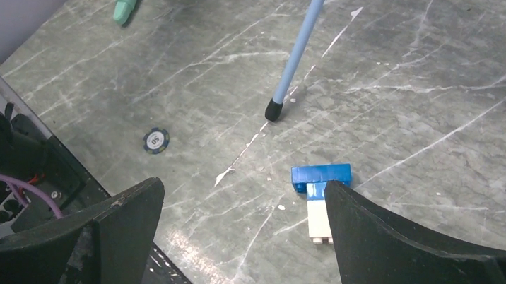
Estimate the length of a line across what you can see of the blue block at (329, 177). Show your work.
True size ≈ 6.3 cm
Edges: (292, 180), (351, 176)
Size in pixels = √((351 - 292)² + (180 - 176)²) = 59 px
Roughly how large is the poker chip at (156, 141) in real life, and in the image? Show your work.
True size ≈ 3.9 cm
Edges: (156, 127), (156, 153)
Size in pixels = 153 - 127 = 26 px
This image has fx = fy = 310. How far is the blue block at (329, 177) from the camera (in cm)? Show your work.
Distance from the camera = focal length × true size / size in pixels = 310 × 6.3 / 59 = 33.1 cm
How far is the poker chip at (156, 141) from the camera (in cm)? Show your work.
Distance from the camera = focal length × true size / size in pixels = 310 × 3.9 / 26 = 46.5 cm
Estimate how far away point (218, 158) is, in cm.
40.5
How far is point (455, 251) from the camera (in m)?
0.06
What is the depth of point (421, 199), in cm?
33.2
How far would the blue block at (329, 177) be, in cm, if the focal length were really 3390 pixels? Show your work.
Distance from the camera = focal length × true size / size in pixels = 3390 × 6.3 / 59 = 362.0 cm
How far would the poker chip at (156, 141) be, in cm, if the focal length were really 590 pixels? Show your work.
Distance from the camera = focal length × true size / size in pixels = 590 × 3.9 / 26 = 88.5 cm
